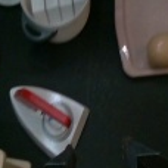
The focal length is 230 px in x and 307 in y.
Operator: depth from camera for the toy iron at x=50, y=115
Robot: Roughly 12.8 inches.
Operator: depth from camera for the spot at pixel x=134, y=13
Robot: Roughly 16.3 inches.
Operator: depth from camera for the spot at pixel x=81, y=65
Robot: Roughly 15.6 inches.
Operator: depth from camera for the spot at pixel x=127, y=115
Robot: Roughly 14.4 inches.
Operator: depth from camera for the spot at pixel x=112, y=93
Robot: Roughly 14.8 inches.
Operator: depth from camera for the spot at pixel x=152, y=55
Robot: Roughly 14.4 inches.
